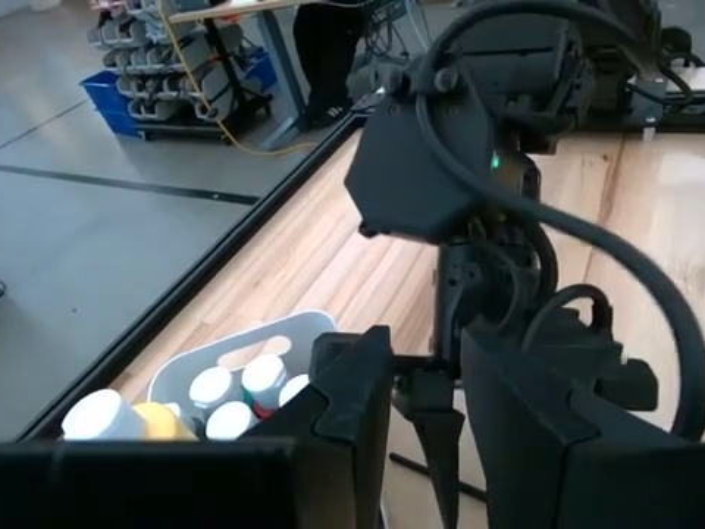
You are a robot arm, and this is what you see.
how far behind the spot at (216, 300), depth-wise, is the spot at (190, 243)?
1.80 m
What's the as-the-crow-flies distance from the spot at (201, 171) to the spot at (28, 359)?
1.38 m
How far is the spot at (648, 106) from where the picture was taken?
0.54 m
Is it the spot at (519, 149) or the spot at (156, 146) that's closer to the camera?
the spot at (519, 149)
the spot at (201, 171) further than 4 m from cam
no
Could you estimate how far the spot at (28, 359) is from the camera?
1.97 m
If I drew a straight line from the spot at (519, 149) to the spot at (190, 243), how long would it be?
2.26 m
Let me check the distance from the spot at (156, 146) to the spot at (216, 300).
3.22 m
